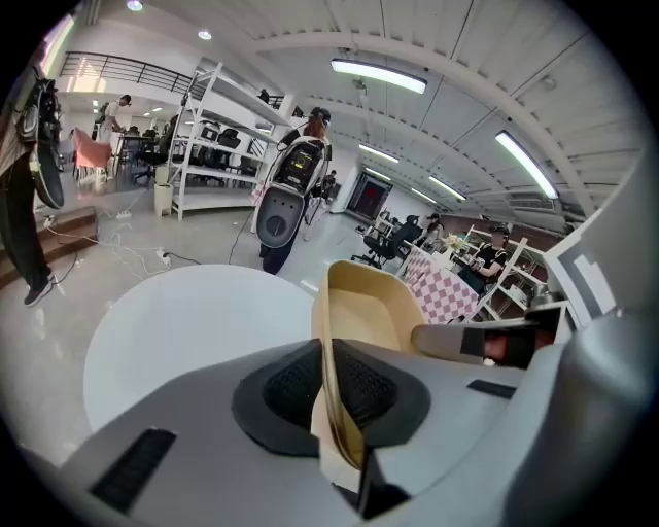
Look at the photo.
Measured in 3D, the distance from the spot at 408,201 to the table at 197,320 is 234.0 inches.
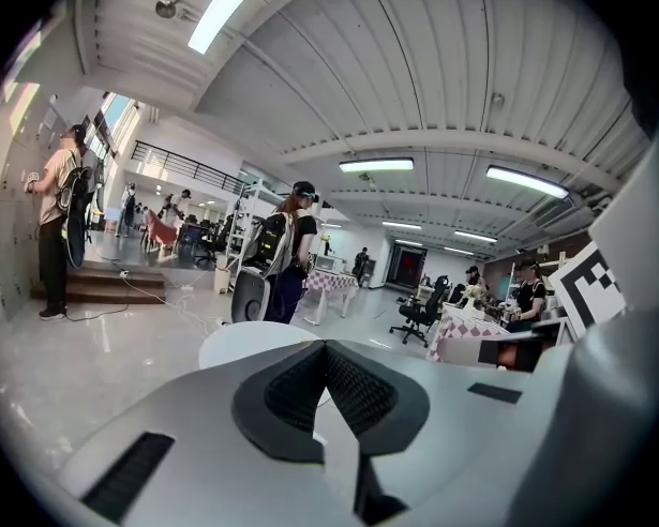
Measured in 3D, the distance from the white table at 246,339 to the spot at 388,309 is 157.5 inches.
